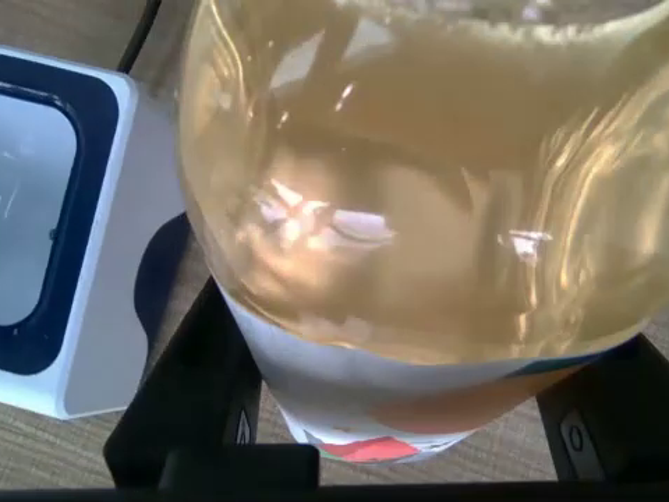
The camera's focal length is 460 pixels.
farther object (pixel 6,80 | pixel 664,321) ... pixel 664,321
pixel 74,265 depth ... 5.2in
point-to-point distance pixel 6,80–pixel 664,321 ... 10.1in
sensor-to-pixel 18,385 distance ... 5.2in
